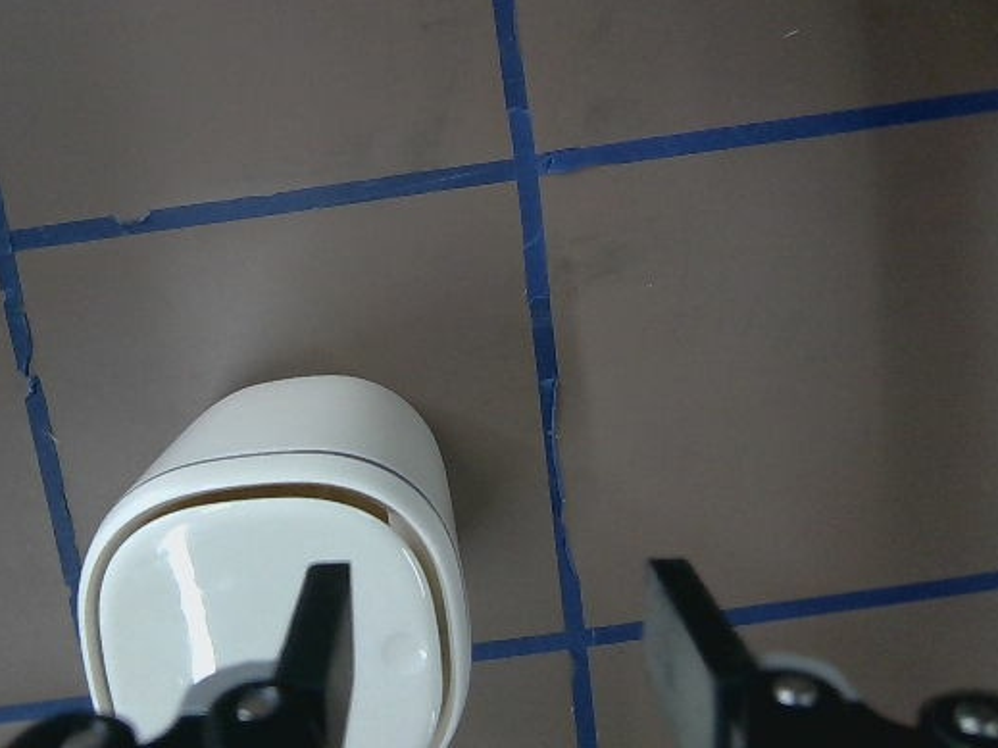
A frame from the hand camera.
Q1. Determine if the trash can near <266, 498> is positioned left of the end effector.
A1. Yes

Q2. Advance the TCP 3 inches along its approach direction: would it remain short of the trash can near <266, 498>?
A2. Yes

